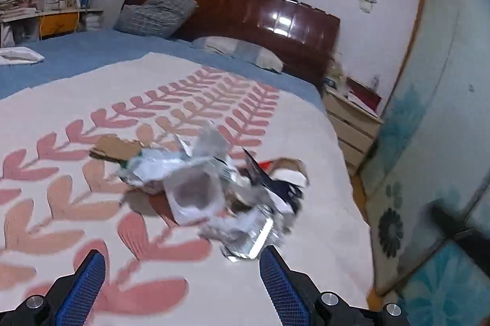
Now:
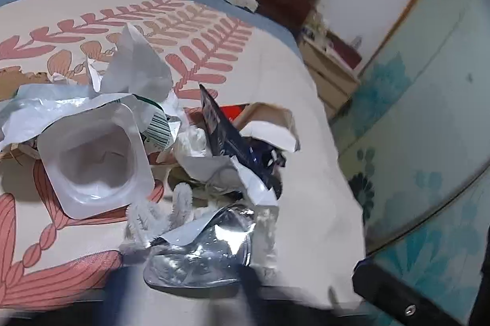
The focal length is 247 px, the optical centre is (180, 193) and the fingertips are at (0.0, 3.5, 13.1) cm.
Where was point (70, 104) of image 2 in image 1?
[172, 162]
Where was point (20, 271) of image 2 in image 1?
[155, 245]
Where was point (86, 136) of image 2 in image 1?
[187, 179]
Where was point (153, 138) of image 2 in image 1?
[224, 180]
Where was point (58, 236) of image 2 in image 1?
[173, 231]
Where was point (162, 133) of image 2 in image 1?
[228, 178]
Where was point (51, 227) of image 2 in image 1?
[168, 227]
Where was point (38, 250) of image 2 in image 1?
[162, 237]
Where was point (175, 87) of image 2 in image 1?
[228, 151]
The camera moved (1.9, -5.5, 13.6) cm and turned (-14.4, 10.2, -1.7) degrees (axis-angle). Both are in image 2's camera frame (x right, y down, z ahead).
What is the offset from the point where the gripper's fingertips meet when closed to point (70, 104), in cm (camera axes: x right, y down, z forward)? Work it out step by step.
In image 1: (172, 162)
Lens distortion: too large to triangulate
Depth ≈ 17.3 cm
Right of the camera ≈ -8.7 cm
Down from the camera ≈ -7.1 cm
From the fingertips = (right, down, depth) - fingertips = (-8.7, -7.1, 17.3) - (0.0, 3.5, 13.1) = (-8.7, -10.6, 4.2) cm
Would closing now pinch that exact spot? no
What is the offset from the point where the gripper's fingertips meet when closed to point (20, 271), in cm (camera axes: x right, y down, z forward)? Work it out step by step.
In image 1: (155, 245)
Lens distortion: too large to triangulate
Depth ≈ 11.6 cm
Right of the camera ≈ -9.3 cm
Down from the camera ≈ 4.5 cm
From the fingertips = (right, down, depth) - fingertips = (-9.3, 4.5, 11.6) - (0.0, 3.5, 13.1) = (-9.3, 1.0, -1.5) cm
Would closing now pinch that exact spot? no
